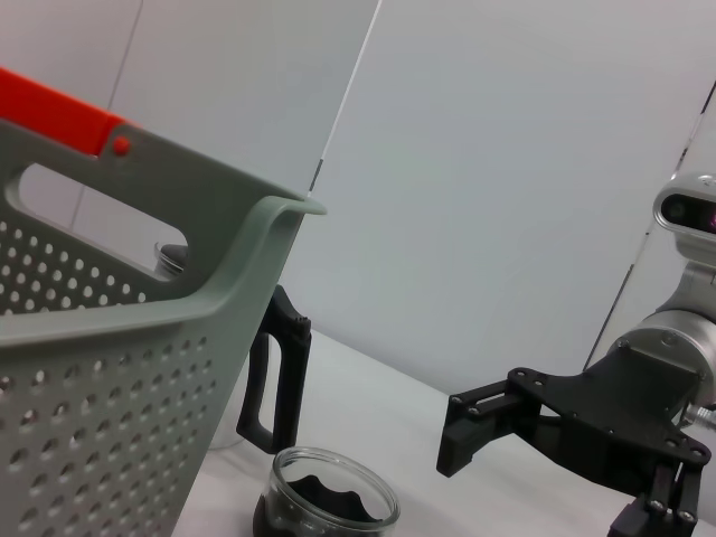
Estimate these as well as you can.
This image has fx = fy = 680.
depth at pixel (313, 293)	889 millimeters.
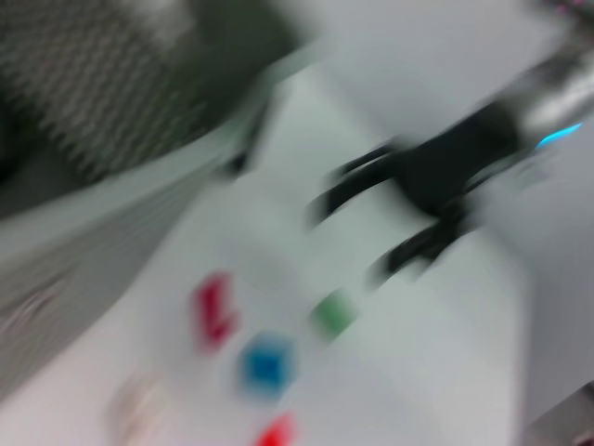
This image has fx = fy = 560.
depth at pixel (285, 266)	495 millimeters.
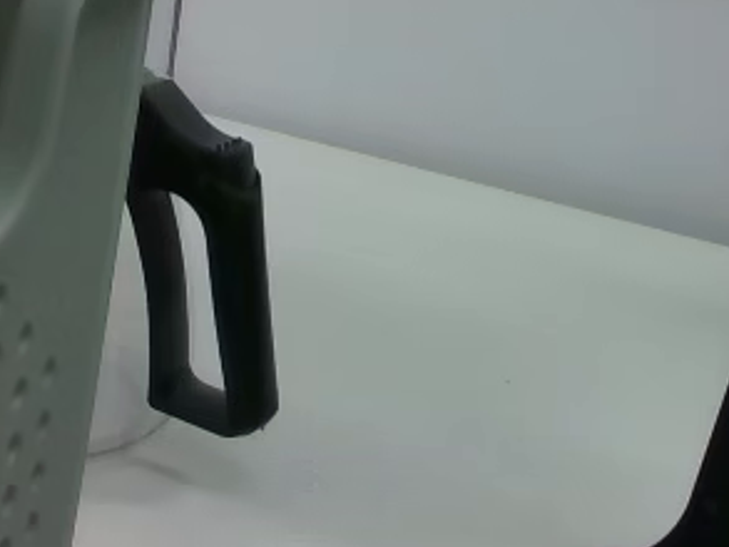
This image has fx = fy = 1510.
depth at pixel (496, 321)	656 millimeters.
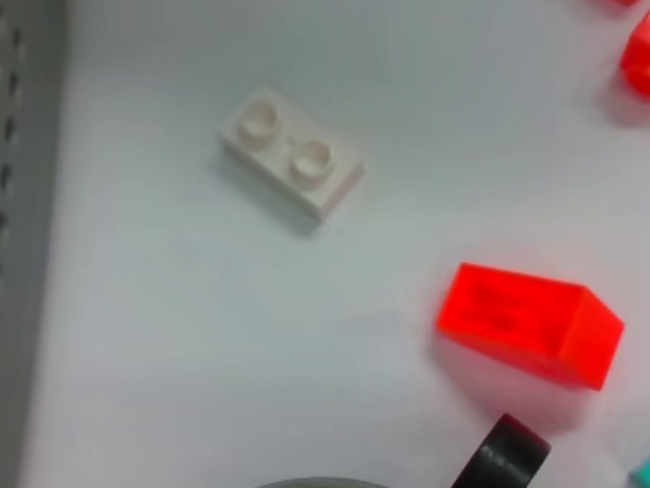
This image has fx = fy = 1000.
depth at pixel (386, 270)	229 millimeters.
